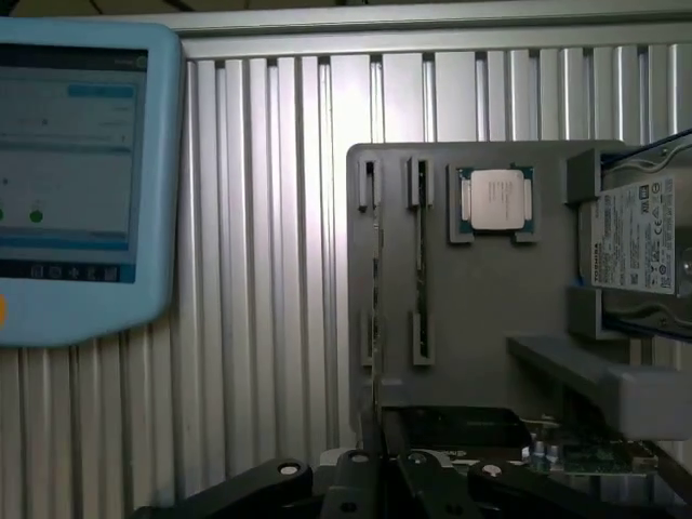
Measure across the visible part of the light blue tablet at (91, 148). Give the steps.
Actual span ≈ 21.9 cm
Edges: (91, 22), (91, 336)
Span in the image = 336 − 22 = 314 px
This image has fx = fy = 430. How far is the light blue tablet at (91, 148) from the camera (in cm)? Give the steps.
Depth = focal length × actual span / span in the image = 430 × 21.9 / 314 = 30.0 cm
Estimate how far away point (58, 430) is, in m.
0.329
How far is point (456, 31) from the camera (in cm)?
32.2
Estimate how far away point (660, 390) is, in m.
0.175
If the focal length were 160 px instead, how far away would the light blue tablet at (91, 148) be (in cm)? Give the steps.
Depth = focal length × actual span / span in the image = 160 × 21.9 / 314 = 11.2 cm
